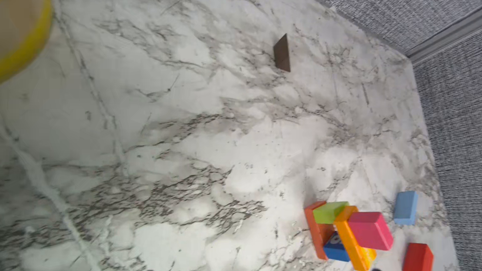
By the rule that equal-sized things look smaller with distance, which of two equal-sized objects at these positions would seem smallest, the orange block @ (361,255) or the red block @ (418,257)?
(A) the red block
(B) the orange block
A

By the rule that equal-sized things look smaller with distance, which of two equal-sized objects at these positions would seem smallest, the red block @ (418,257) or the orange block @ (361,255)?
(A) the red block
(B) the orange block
A

